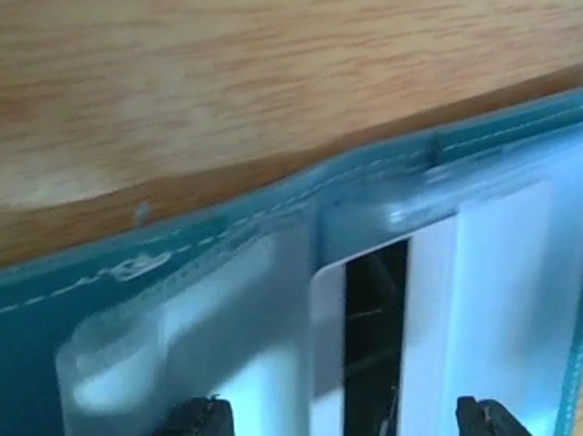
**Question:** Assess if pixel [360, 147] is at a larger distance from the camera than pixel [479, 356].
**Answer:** No

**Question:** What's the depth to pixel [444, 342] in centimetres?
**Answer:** I'd estimate 12.0 cm.

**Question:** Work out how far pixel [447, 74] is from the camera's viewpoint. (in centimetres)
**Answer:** Estimated at 11.4 cm.

